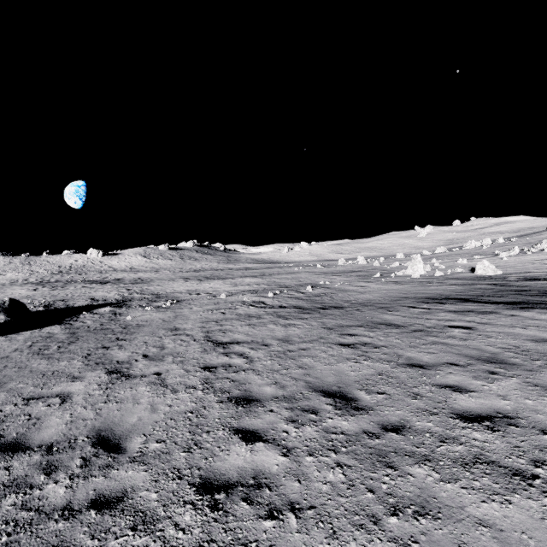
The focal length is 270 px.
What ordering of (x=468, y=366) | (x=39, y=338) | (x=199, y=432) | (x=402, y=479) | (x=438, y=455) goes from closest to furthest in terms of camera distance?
(x=402, y=479) < (x=438, y=455) < (x=199, y=432) < (x=468, y=366) < (x=39, y=338)

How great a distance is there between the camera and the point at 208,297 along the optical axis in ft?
72.9

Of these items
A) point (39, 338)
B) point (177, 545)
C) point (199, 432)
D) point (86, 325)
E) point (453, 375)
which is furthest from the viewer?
point (86, 325)

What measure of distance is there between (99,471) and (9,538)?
100cm

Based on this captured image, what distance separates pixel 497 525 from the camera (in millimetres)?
2746

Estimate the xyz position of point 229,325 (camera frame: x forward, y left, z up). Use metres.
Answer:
(12.27, 1.97, -2.32)

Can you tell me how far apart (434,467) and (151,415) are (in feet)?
15.6

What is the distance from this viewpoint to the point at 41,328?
15414mm

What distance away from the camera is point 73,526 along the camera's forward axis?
310cm

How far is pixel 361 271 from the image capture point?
35312 mm

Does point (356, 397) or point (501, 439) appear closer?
point (501, 439)

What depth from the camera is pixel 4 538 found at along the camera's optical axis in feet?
9.92

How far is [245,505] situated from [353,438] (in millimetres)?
1860

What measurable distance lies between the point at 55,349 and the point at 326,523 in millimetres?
12323

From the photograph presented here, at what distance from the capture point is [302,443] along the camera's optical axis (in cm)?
417

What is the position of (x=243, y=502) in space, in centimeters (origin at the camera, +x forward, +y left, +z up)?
(323, 36, -270)

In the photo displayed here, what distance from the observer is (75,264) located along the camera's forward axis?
66312 mm

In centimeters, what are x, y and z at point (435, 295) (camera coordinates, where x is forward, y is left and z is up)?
(1562, -925, -124)

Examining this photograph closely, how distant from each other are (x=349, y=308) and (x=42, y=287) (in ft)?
141

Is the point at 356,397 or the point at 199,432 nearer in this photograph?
the point at 199,432

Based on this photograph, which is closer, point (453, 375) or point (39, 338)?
point (453, 375)

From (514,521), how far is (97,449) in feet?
18.1

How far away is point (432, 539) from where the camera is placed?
2656mm
